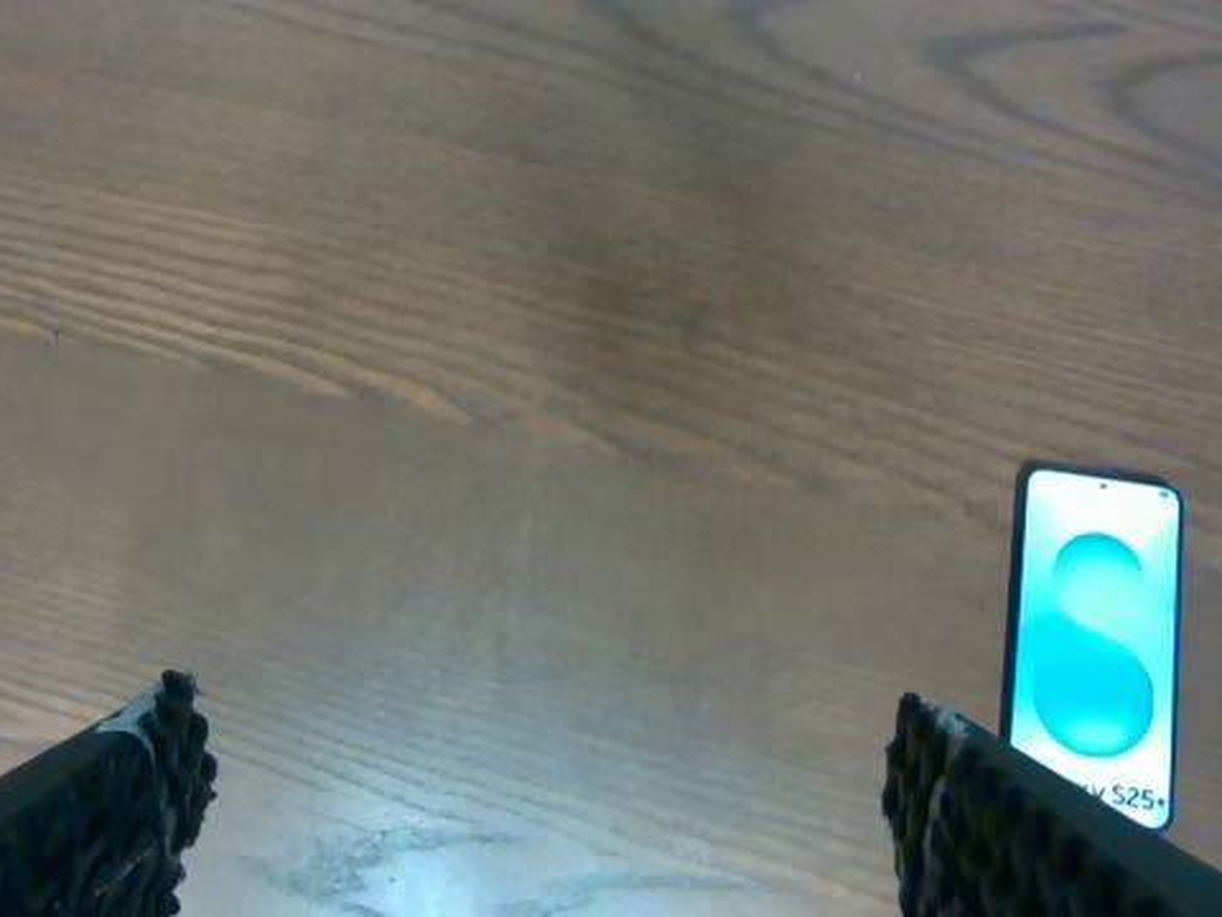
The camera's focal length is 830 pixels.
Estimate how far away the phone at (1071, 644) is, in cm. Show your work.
True size ~ 7.8 cm
Edges: (1006, 643), (1176, 648)
Apparent size = sqrt((1176 - 1006)**2 + (648 - 643)**2) = 170 px
Depth = focal length * true size / apparent size = 830 * 7.8 / 170 = 38.1 cm
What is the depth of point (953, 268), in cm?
41.7
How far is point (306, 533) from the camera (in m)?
0.393
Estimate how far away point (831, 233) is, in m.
0.420
